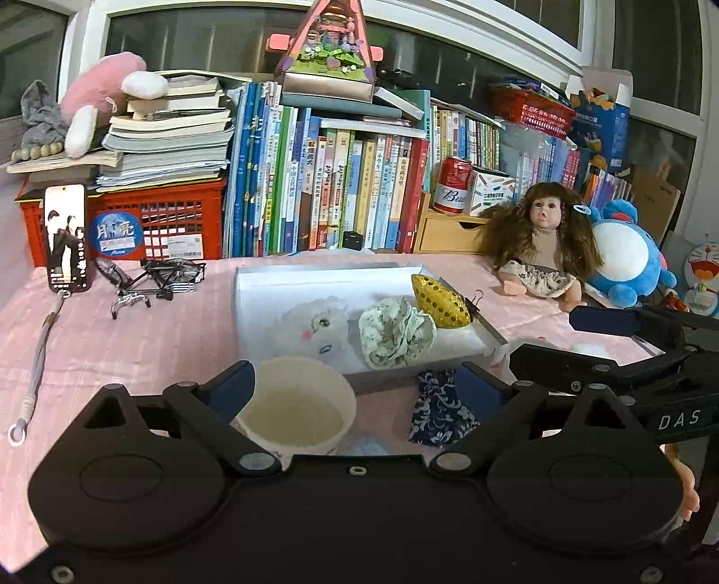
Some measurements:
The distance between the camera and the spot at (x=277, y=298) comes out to 450 mm.
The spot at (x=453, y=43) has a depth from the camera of 662 mm.
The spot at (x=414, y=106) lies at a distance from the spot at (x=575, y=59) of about 669 mm.
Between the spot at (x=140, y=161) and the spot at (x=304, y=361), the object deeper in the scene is the spot at (x=140, y=161).
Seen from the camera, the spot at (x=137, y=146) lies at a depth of 380 mm.
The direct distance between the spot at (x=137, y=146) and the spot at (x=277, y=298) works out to 310 mm.
